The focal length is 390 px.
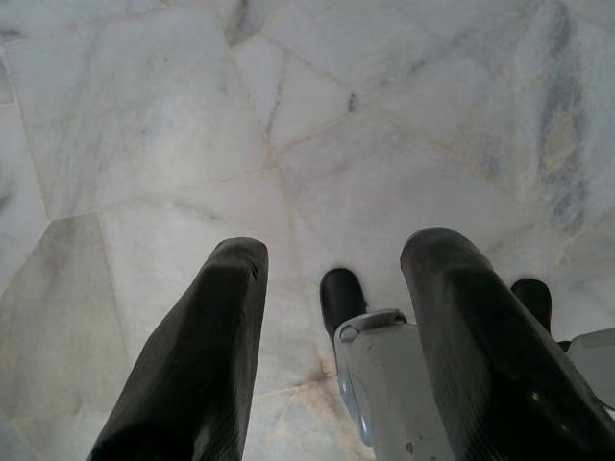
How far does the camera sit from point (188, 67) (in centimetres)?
64.4

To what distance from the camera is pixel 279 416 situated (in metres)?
0.630

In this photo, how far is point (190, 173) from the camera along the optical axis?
0.643 meters

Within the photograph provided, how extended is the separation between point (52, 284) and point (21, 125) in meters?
0.273

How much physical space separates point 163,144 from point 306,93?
25.0 cm

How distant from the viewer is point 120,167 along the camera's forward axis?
2.123ft

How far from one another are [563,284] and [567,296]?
1.9 centimetres

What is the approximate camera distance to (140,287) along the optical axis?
0.643 m

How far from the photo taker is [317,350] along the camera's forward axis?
0.635 metres

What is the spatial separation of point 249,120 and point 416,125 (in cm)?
27.3

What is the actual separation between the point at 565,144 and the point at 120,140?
730 millimetres

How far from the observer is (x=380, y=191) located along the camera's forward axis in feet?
2.074

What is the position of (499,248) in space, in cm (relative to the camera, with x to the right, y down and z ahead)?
(30.5, 3.1, 62.7)

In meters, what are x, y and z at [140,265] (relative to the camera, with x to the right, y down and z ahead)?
(-0.281, 0.060, 0.644)

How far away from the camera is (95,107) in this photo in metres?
0.649

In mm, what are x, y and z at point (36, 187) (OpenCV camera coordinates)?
(-458, -70, 650)

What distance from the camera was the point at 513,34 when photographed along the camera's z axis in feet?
2.073

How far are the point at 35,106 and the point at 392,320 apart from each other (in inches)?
26.99
